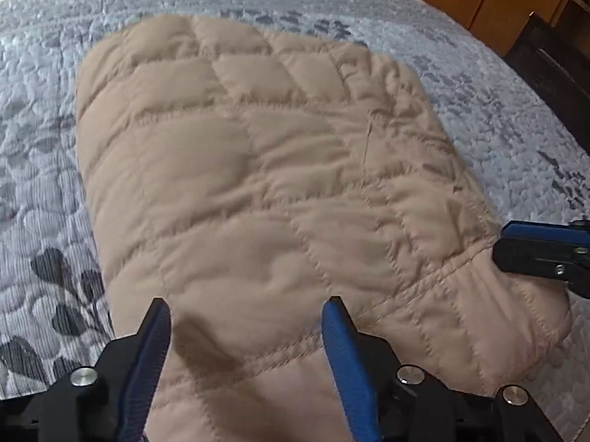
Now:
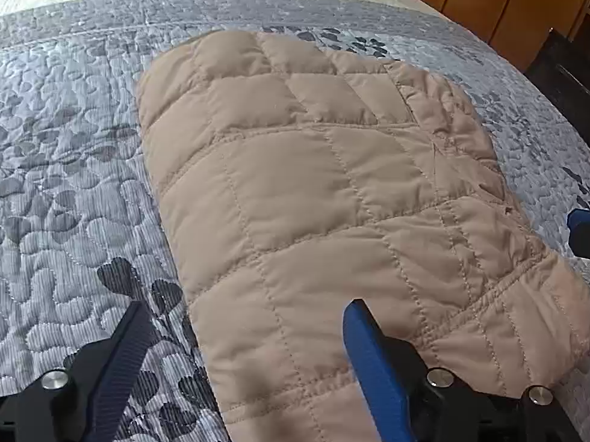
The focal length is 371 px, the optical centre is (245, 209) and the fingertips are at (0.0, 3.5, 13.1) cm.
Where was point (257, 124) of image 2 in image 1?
[172, 108]
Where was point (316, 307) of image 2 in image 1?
[211, 293]
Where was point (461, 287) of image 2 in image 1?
[389, 271]
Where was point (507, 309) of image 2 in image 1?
[451, 296]
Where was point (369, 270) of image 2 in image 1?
[273, 254]
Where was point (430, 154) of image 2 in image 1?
[363, 134]
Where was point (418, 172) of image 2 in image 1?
[344, 153]
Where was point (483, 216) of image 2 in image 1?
[423, 195]
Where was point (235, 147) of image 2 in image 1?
[147, 131]
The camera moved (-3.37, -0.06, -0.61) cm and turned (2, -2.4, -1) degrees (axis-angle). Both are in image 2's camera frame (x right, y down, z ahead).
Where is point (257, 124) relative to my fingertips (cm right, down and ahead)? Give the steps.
Same point in image 1: (172, 108)
Lens distortion: small
Corrected for the turn = (172, 108) rotated by (-2, 2.4, 1) degrees = (190, 121)
Shift in x = 190 - 257 = -67 px
Pixels from centre = 190 - 245 = -55 px
Depth = (focal length × move right - pixels from centre × move ahead) / shift = (371 × (-3.37) - (-55) × (-0.61)) / (-67) = (-1250.27 - 33.55) / (-67) = -1283.82 / (-67) = 19.2 cm
Right of the camera = (x - centre x) × depth / focal length = (257 - 245) × 19.2 / 371 = 0.6 cm
Down from the camera = (y - centre y) × depth / focal length = (124 - 209) × 19.2 / 371 = -4.4 cm
From the fingertips = (right, down, depth) - fingertips = (0.6, -4.4, 19.2) - (0.0, 3.5, 13.1) = (0.6, -7.9, 6.1) cm
Between the fingers? no
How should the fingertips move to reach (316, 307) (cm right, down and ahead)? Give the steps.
Same point in image 1: (211, 293)
Lens distortion: small
Corrected for the turn = (211, 293) rotated by (-2, 2.4, 1) degrees = (225, 306)
Shift in x = 225 - 316 = -91 px
Pixels from centre = 225 - 245 = -20 px
Depth = (focal length × move right - pixels from centre × move ahead) / shift = (371 × (-3.37) - (-20) × (-0.61)) / (-91) = (-1250.27 - 12.2) / (-91) = -1262.47 / (-91) = 13.9 cm
Right of the camera ≈ 2.7 cm
Down from the camera ≈ 3.8 cm
From the fingertips = (right, down, depth) - fingertips = (2.7, 3.8, 13.9) - (0.0, 3.5, 13.1) = (2.7, 0.3, 0.8) cm
Between the fingers? maybe
